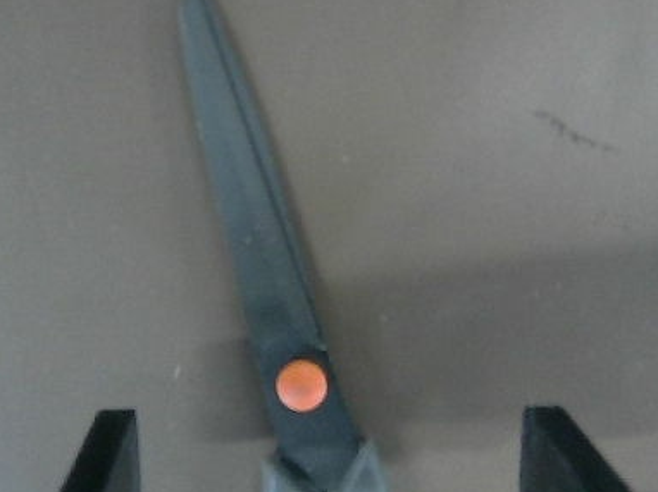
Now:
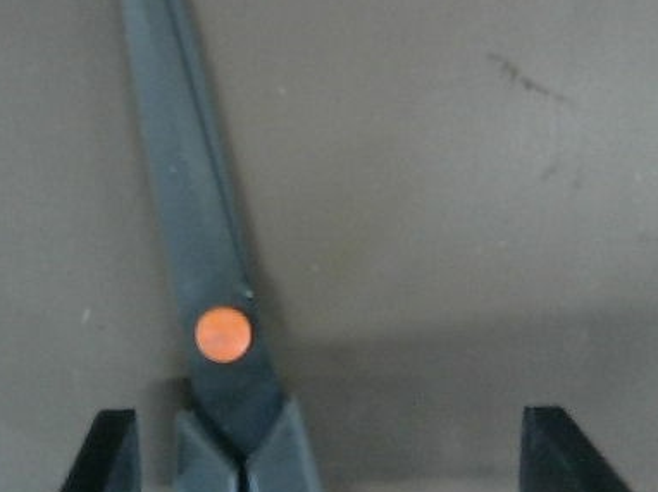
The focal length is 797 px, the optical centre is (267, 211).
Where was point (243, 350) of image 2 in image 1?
[321, 399]
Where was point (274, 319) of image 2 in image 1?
[348, 367]
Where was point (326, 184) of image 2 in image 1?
[389, 243]
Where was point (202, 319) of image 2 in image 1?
[281, 372]
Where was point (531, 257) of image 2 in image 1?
[587, 297]
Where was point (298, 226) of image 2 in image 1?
[366, 282]
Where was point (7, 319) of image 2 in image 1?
[106, 381]
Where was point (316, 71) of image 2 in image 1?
[374, 140]
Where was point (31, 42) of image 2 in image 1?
[112, 132]
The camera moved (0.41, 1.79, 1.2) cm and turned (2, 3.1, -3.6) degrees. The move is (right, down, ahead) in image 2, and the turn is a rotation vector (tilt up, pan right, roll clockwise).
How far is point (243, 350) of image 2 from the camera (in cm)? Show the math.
Same point in image 1: (321, 399)
Lens distortion: small
Without the rotation = (321, 399) rotated by (-2, -3.1, 3.6) degrees = (265, 430)
Shift in y = 430 − 350 = 80 px
Pixels from centre = 430 − 211 = 219 px
Depth = (focal length × move down − pixels from centre × move ahead) / shift = (797 × 1.79 − 219 × 1.2) / 80 = (1426.63 − 262.8) / 80 = 1163.83 / 80 = 14.5 cm
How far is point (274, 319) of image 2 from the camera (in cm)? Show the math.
Same point in image 1: (348, 367)
Lens distortion: small
Without the rotation = (348, 367) rotated by (-2, -3.1, 3.6) degrees = (294, 399)
Shift in y = 399 − 319 = 80 px
Pixels from centre = 399 − 211 = 188 px
Depth = (focal length × move down − pixels from centre × move ahead) / shift = (797 × 1.79 − 188 × 1.2) / 80 = (1426.63 − 225.6) / 80 = 1201.03 / 80 = 15.0 cm
